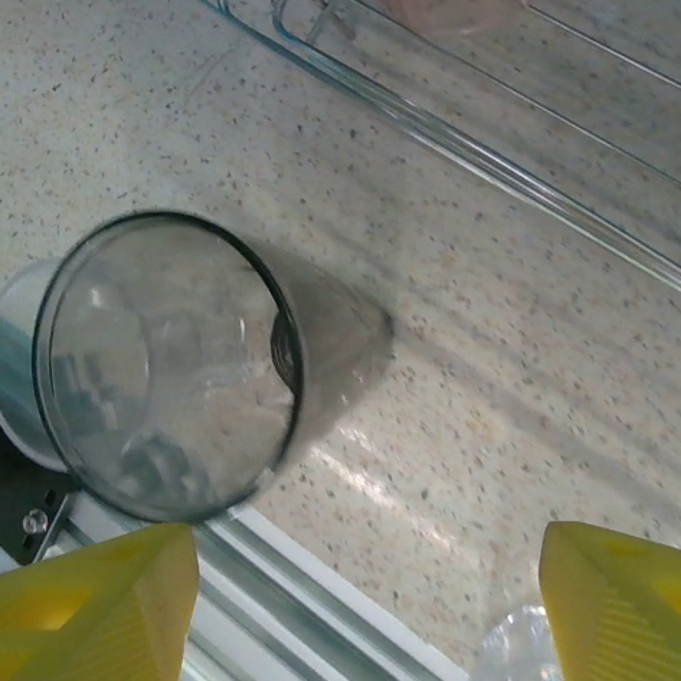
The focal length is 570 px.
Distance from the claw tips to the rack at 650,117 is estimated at 22.2 cm.
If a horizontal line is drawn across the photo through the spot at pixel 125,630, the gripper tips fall above it.
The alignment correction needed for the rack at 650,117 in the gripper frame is 11.8 cm right and 5.4 cm up.
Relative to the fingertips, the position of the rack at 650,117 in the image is higher.
